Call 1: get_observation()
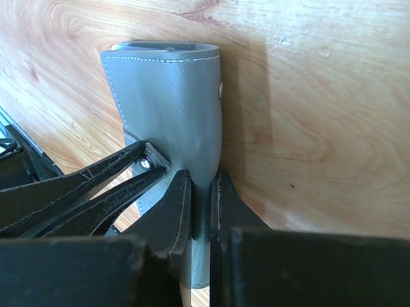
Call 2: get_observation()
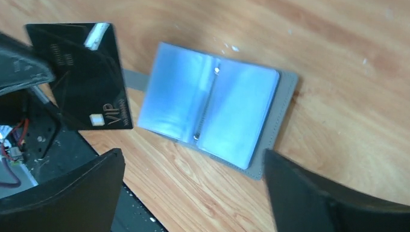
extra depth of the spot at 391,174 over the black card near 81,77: 3.7 centimeters
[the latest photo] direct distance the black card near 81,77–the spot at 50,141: 27.0 centimeters
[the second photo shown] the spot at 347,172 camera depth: 22.1 centimeters
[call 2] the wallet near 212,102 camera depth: 26.8 centimeters
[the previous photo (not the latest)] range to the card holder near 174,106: 12.3 centimeters
